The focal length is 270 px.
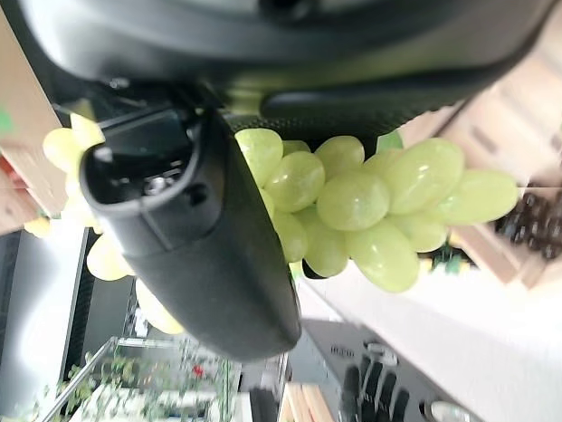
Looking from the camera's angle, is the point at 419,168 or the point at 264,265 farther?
the point at 419,168

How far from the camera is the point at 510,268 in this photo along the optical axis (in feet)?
1.548

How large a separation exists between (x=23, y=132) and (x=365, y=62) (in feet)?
0.883

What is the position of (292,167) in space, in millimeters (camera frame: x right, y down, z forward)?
(4, -16, 100)

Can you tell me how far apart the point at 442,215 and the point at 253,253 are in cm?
8.0

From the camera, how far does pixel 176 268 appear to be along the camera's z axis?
0.182 feet

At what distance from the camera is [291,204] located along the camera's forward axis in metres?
0.102

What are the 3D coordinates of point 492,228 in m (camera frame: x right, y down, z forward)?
(0.384, 0.032, 0.498)

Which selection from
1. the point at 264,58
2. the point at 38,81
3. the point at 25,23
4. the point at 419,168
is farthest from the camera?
the point at 38,81

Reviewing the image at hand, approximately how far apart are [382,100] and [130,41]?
0.046 meters

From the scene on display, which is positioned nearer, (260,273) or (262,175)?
(260,273)

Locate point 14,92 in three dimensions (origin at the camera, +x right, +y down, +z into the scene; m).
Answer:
(-0.190, -0.084, 0.191)

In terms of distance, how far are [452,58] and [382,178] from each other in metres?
0.051

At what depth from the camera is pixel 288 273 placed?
0.089 meters

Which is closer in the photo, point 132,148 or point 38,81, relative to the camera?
point 132,148

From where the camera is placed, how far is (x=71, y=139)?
0.357 feet

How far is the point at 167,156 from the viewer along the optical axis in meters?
0.054

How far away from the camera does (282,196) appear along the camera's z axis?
0.101 metres

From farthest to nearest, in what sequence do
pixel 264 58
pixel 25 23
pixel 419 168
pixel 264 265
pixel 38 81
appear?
pixel 38 81 → pixel 25 23 → pixel 419 168 → pixel 264 265 → pixel 264 58

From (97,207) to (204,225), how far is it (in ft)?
0.061

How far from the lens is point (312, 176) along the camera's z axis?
99 mm

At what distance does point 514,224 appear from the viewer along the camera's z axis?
46.2 centimetres
